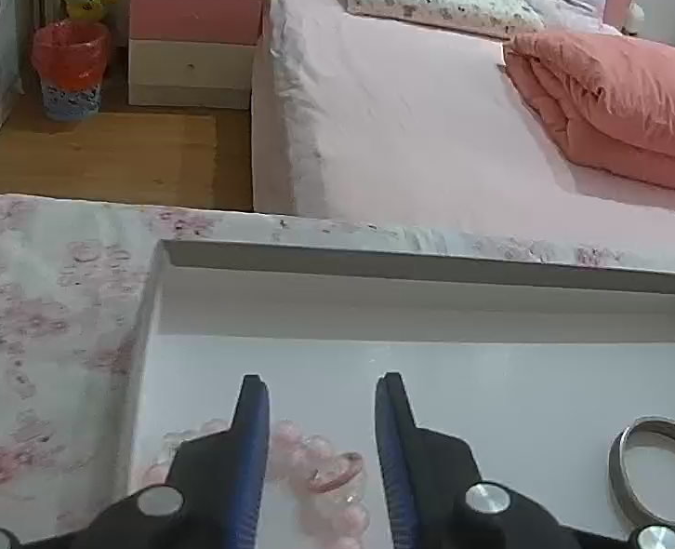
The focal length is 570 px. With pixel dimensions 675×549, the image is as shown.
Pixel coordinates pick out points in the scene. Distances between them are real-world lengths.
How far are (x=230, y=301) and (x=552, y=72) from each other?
121.8 centimetres

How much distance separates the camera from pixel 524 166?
107.7 centimetres

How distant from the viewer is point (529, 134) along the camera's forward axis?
1.195 m

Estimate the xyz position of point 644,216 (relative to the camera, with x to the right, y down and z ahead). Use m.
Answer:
(0.629, -0.114, 1.044)

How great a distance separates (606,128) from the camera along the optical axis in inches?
41.07

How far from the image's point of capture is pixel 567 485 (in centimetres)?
22.3

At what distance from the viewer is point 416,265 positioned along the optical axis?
0.890 feet

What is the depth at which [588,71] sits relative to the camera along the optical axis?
1.080 metres

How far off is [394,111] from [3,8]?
1.337 m

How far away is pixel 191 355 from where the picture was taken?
0.239 metres

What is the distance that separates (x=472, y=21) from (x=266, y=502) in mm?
1696

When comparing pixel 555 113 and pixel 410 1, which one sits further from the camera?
pixel 410 1

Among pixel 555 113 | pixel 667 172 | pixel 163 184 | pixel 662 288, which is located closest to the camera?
pixel 662 288

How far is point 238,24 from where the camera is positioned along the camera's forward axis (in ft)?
5.471

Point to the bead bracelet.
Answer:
(314, 529)

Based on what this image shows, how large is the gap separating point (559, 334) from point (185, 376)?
0.626 ft

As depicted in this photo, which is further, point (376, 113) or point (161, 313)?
point (376, 113)

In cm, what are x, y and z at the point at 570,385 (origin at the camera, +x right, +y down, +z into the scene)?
(11.6, 5.6, 26.6)
